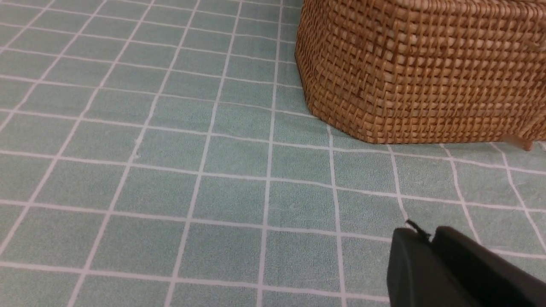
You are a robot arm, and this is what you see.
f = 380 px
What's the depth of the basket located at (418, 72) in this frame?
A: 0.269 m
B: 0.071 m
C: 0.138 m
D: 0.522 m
A
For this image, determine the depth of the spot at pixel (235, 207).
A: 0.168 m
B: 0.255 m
B
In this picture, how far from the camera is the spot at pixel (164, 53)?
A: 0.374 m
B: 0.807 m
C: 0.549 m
A
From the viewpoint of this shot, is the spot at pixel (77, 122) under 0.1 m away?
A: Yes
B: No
B
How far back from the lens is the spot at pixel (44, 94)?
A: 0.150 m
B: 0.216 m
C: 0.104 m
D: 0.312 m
D
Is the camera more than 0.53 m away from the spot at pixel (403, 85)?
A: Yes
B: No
B
